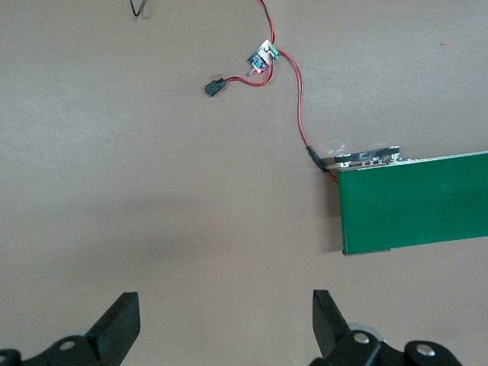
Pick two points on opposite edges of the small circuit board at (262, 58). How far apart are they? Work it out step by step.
Real size: about 6.3 cm
Edge pixels: (248, 73), (274, 47)
Size in the image = sqrt((274 - 248)^2 + (73 - 47)^2) = 37 px
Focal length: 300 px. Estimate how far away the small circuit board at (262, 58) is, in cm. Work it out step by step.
Depth = focal length * real size / size in the image = 300 * 6.3 / 37 = 51.1 cm
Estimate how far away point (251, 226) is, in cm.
58.5
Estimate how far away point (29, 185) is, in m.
0.57
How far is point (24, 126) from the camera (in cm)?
55.0
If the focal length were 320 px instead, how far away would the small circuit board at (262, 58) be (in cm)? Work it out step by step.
Depth = focal length * real size / size in the image = 320 * 6.3 / 37 = 54.5 cm
